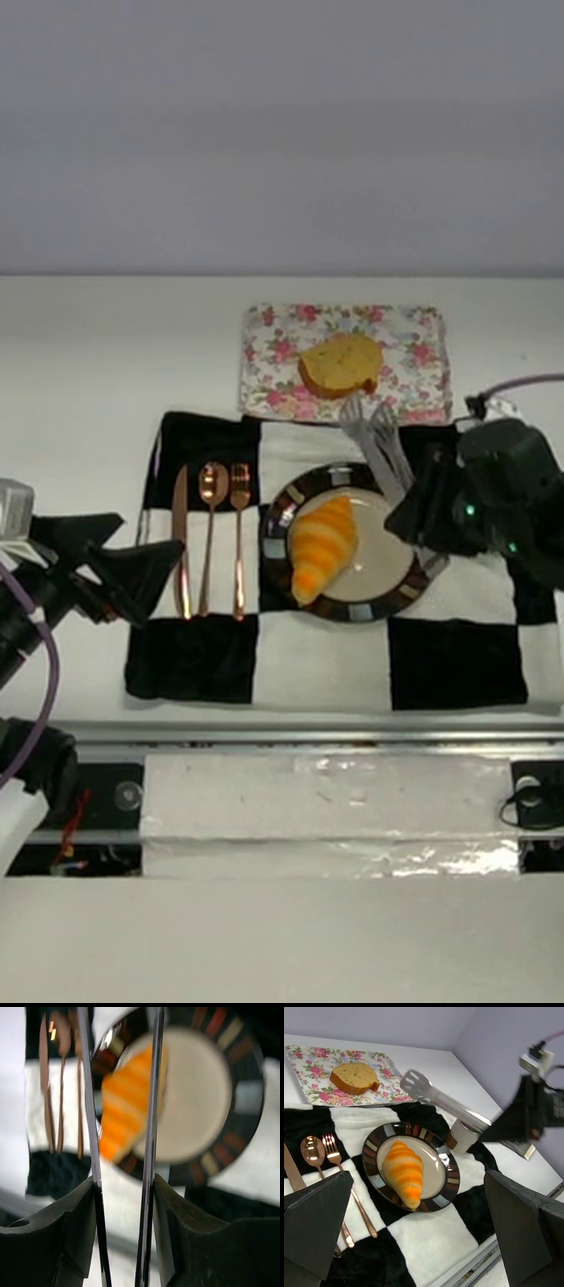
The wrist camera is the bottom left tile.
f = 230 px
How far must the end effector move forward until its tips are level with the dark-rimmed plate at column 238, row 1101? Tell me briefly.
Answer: Approximately 10.9 centimeters.
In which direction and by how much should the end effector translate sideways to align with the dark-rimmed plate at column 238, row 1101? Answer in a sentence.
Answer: It comes to 11.3 centimeters right.
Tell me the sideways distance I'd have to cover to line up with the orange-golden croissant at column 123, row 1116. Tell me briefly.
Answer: Looks like 0.5 centimeters left.
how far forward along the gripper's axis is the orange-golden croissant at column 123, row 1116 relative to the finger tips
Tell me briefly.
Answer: Close to 11.8 centimeters.
